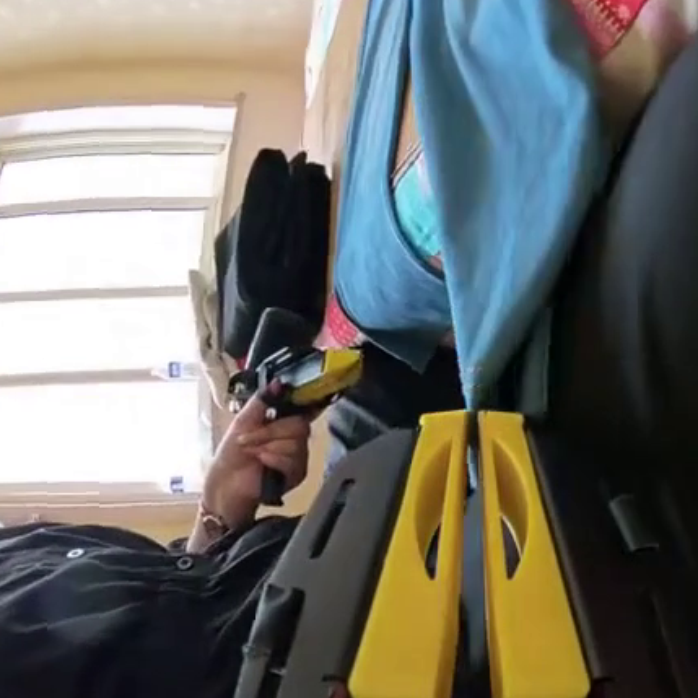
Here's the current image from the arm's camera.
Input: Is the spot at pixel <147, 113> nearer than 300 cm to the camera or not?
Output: yes
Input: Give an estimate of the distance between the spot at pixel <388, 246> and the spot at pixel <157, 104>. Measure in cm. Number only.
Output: 230
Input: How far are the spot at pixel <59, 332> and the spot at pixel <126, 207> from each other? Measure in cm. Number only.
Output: 70
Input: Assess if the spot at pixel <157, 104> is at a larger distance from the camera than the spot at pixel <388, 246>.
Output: yes
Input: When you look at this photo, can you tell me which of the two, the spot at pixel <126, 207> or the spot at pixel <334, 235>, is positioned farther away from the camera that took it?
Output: spot at pixel <126, 207>
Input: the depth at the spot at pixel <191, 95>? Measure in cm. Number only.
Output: 221
